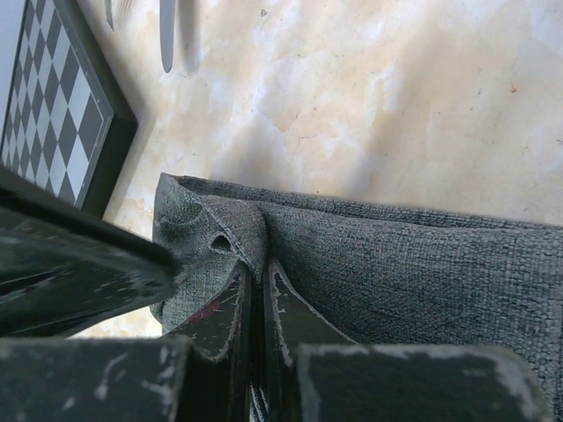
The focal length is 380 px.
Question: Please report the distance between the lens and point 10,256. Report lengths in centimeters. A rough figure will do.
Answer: 11 centimeters

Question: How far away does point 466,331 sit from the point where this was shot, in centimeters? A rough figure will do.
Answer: 10 centimeters

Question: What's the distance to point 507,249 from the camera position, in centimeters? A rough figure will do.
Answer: 9 centimeters

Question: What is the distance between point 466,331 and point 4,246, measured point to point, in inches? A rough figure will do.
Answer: 5 inches

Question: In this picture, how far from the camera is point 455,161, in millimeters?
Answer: 106 millimeters

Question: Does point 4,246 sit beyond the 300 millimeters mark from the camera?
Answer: no

